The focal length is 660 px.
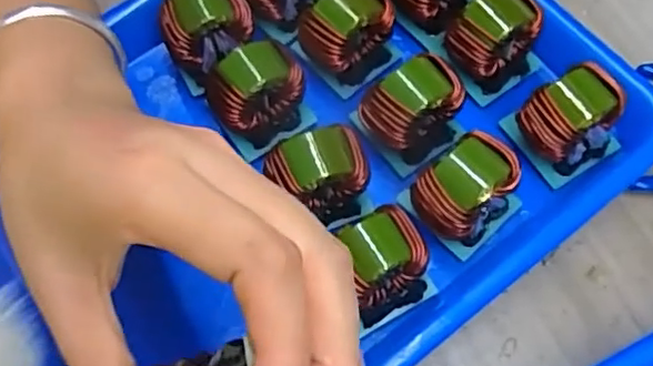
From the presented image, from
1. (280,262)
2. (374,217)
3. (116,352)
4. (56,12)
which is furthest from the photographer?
(374,217)

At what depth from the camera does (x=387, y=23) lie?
351 millimetres

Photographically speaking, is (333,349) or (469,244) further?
(469,244)

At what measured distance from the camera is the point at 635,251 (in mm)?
340

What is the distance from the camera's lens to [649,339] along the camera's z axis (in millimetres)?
293

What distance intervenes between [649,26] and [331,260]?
0.323 m

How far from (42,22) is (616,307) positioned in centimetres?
29.1

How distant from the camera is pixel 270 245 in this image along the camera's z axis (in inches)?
5.72

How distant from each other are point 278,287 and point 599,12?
0.333 metres

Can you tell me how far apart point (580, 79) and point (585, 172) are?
0.052 meters

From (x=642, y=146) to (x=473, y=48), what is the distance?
98mm

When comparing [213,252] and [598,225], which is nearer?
[213,252]

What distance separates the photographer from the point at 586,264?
1.092 ft

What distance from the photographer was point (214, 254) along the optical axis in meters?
0.148

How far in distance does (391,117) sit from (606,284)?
0.450 ft

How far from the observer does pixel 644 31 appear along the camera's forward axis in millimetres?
394

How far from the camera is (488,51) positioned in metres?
0.337

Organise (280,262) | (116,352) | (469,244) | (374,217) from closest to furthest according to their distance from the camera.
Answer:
1. (280,262)
2. (116,352)
3. (374,217)
4. (469,244)

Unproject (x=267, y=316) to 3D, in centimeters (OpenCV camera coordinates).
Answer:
(-1.3, 2.9, 14.5)

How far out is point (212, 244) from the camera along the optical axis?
14.7 centimetres

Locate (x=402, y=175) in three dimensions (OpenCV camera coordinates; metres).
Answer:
(0.040, -0.004, 0.350)

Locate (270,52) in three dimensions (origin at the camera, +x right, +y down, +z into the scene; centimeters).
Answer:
(-2.8, -6.6, 33.3)

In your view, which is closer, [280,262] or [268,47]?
[280,262]
